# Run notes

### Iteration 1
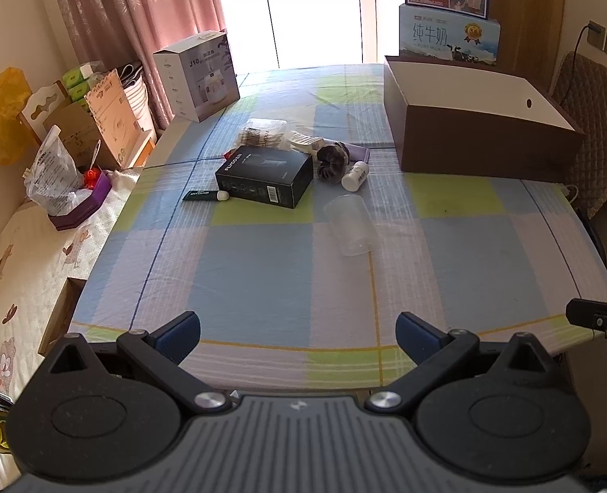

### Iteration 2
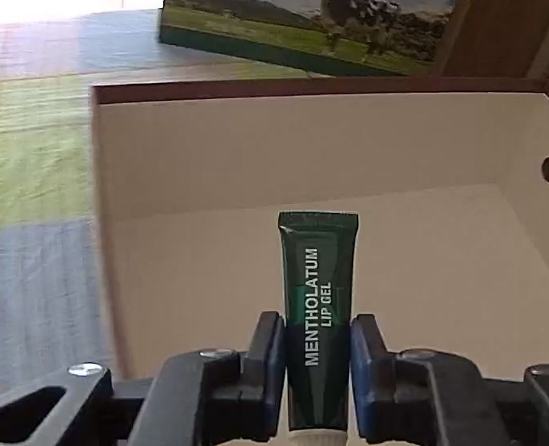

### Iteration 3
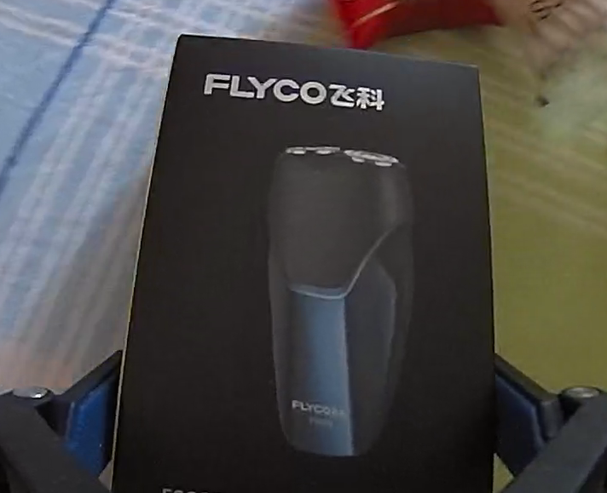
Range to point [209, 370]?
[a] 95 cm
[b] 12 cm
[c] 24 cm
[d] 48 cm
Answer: b
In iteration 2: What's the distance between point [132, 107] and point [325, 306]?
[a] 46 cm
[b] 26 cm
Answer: b
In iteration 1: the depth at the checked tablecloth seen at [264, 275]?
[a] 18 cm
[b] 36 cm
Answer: b
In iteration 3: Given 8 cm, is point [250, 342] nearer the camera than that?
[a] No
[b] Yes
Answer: a
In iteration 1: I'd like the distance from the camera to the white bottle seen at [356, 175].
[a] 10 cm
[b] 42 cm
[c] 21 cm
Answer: b
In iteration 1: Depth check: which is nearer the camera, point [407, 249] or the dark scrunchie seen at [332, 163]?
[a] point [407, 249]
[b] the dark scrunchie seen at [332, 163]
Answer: a
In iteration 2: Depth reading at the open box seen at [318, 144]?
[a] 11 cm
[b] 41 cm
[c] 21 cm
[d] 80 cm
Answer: b
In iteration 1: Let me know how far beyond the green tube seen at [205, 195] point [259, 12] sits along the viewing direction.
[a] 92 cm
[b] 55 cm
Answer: a
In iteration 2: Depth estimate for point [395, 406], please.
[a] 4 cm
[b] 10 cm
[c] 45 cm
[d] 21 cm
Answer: b
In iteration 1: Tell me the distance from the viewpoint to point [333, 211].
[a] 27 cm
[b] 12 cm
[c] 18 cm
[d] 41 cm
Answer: d
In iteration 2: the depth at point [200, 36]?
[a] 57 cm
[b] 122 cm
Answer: a
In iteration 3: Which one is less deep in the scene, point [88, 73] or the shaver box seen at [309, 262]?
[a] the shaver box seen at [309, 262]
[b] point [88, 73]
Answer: a
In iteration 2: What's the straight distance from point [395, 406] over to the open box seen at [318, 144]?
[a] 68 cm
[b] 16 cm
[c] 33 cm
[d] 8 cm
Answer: c
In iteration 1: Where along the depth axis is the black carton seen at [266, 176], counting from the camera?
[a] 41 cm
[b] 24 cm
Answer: a
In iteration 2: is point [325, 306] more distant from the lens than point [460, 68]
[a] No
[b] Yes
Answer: a
